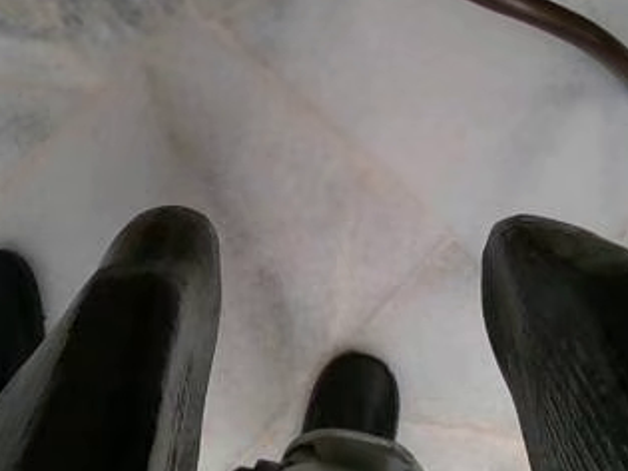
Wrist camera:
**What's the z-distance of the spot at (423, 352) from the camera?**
Approx. 665mm

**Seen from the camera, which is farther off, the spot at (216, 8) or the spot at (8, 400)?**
The spot at (216, 8)

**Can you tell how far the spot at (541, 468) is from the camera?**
Approx. 90mm

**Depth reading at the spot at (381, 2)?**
Approx. 694mm

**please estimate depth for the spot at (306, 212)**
Approx. 680mm

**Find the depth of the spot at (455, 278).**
Approx. 670mm

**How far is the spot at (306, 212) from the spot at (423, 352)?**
Approx. 149mm

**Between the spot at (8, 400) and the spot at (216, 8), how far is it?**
Approx. 670mm

